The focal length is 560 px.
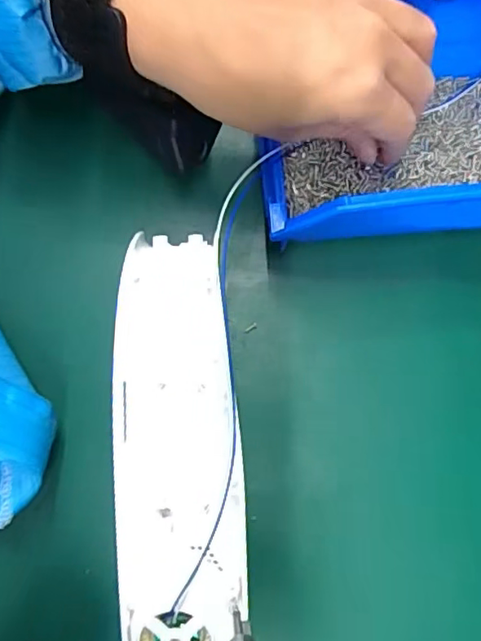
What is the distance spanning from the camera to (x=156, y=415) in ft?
0.808

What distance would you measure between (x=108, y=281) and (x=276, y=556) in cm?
15.7

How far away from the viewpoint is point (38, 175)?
0.298 metres

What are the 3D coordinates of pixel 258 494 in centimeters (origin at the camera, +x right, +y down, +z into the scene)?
(0.9, 8.1, 27.3)

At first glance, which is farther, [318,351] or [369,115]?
[318,351]

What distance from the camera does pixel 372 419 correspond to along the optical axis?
27.6 cm

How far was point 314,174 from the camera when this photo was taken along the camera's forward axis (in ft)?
0.927

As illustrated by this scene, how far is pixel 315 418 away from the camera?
0.908 feet

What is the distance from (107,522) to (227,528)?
7.1cm

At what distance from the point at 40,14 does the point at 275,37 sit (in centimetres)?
9.3

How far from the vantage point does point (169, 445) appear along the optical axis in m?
0.247

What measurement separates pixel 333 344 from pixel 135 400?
10.0 centimetres

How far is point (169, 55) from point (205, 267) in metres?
0.101

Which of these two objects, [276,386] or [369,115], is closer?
[369,115]

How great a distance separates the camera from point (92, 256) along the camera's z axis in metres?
0.292

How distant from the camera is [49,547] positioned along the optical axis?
0.274 meters

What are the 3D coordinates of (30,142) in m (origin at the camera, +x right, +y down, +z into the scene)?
(-0.113, -0.097, 0.300)

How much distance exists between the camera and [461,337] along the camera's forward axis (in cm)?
28.4

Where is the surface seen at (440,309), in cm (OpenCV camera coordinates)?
(10.3, -0.7, 28.5)

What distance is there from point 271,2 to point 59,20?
8.3 cm
